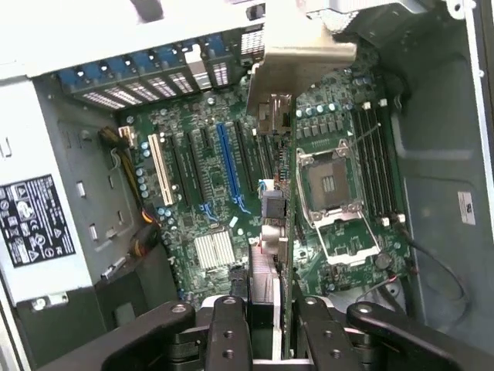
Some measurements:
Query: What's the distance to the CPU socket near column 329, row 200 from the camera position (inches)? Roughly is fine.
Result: Somewhere near 15in.
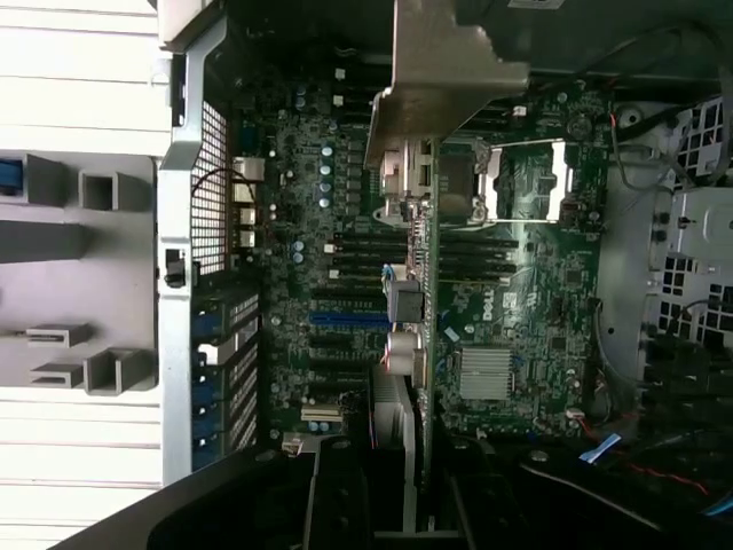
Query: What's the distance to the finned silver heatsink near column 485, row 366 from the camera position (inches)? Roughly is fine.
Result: Somewhere near 15in.
